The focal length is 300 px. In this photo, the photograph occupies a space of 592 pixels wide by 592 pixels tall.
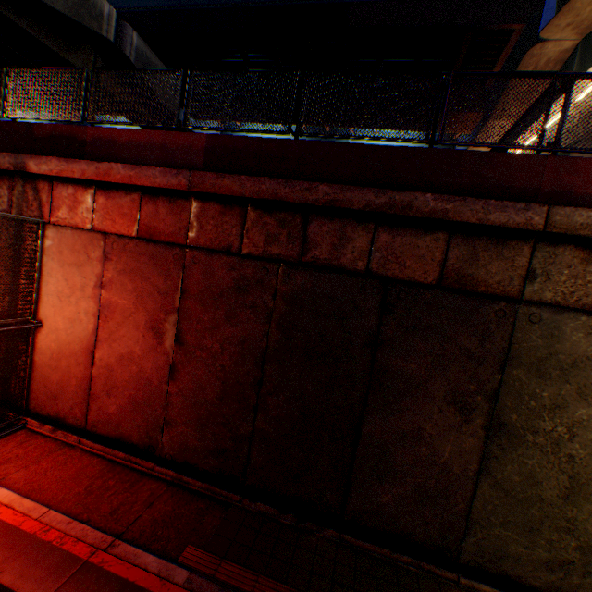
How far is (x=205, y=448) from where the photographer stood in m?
6.19

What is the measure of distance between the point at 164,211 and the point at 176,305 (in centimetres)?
197

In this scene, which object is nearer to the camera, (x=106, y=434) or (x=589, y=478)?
(x=589, y=478)

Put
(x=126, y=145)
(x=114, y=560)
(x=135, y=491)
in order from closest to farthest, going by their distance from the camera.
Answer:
(x=114, y=560) < (x=135, y=491) < (x=126, y=145)

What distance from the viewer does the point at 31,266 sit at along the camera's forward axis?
680 centimetres

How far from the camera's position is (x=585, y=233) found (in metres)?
4.29

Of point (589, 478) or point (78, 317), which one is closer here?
point (589, 478)

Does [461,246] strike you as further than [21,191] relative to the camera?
No

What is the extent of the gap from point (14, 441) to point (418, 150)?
10.2m

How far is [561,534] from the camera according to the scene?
4.72m

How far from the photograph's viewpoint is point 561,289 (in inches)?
178

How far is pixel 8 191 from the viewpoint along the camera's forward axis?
711 centimetres

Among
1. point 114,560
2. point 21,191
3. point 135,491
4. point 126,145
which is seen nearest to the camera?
point 114,560

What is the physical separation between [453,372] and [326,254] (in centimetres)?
294

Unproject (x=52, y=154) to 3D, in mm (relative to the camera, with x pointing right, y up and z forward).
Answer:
(-5761, 3334, 6996)

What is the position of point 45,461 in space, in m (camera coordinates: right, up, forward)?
(-5.21, -3.44, 6.17)

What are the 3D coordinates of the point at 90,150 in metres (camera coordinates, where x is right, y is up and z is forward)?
(-4.68, 3.31, 6.73)

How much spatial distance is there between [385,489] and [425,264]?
4.09 metres

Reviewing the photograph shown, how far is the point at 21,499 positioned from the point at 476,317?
8.41 m

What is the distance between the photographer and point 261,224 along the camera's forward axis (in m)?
5.62

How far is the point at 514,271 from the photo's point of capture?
466cm

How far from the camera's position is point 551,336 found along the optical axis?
461cm

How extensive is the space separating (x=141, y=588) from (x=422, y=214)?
6904mm
